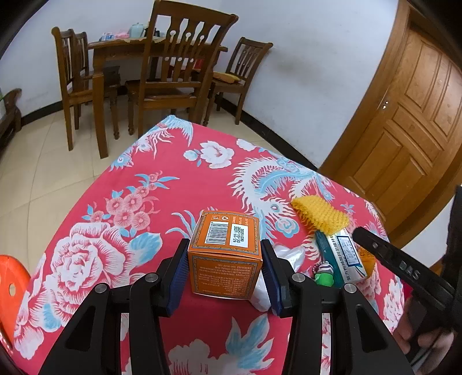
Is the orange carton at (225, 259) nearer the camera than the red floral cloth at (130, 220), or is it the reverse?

The orange carton.

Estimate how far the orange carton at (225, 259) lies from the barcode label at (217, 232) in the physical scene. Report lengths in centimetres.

Roughly 2.0cm.

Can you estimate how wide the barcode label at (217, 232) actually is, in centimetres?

Roughly 1.2cm.

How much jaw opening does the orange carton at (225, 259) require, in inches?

Roughly 1.7in.

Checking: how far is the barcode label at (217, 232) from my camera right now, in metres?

Roughly 0.111m.

